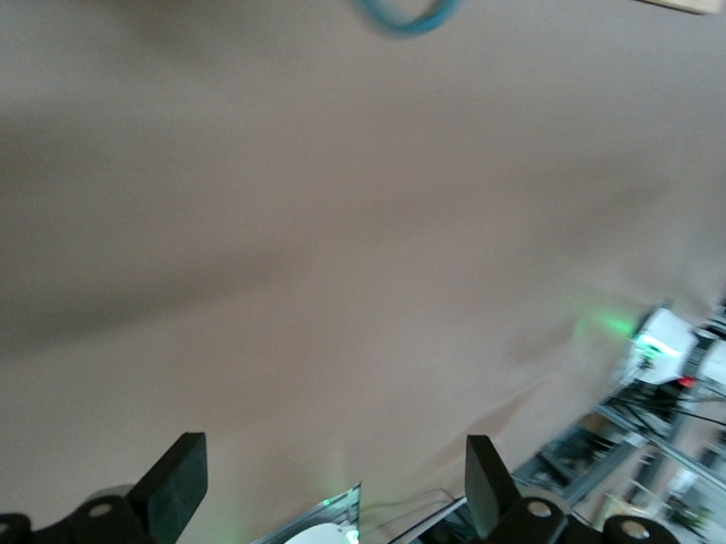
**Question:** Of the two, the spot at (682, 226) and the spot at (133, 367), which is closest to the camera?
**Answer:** I'd say the spot at (133, 367).

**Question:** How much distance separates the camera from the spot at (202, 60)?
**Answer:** 29.0 cm from the camera.

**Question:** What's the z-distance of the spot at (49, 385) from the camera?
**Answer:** 31.4 cm from the camera.

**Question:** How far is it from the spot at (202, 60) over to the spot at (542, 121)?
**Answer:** About 41.2 cm apart.

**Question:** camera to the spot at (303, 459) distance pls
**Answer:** Its depth is about 52.1 cm.

